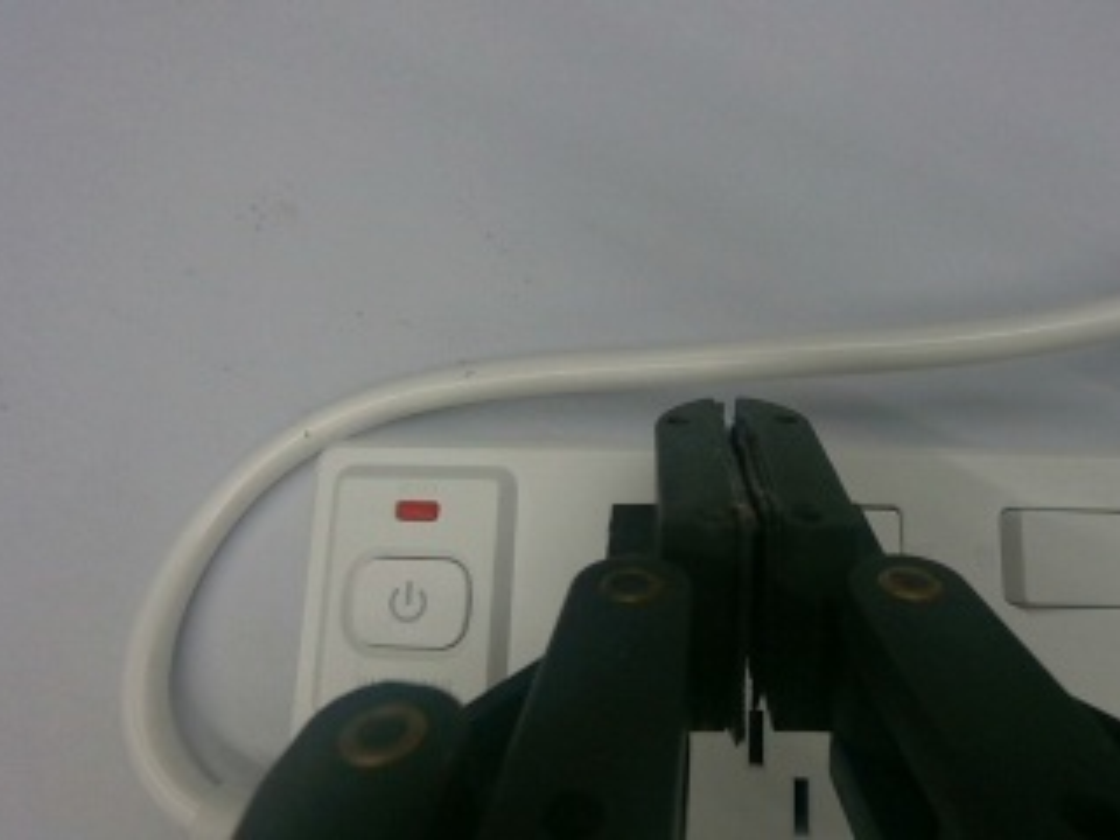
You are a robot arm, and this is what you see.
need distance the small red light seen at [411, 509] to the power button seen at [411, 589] Approx. 0.5 in.
